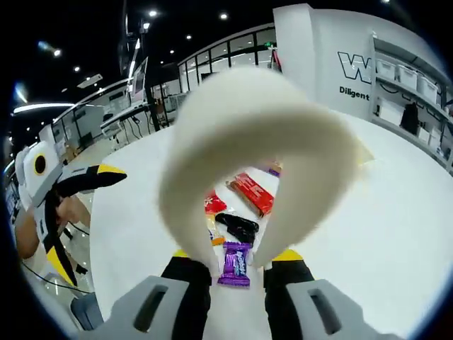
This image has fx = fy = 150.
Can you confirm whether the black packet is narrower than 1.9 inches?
yes
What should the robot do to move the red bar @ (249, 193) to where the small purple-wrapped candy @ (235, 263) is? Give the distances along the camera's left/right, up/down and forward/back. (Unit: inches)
0.7 inches left / 2.4 inches down / 2.5 inches back
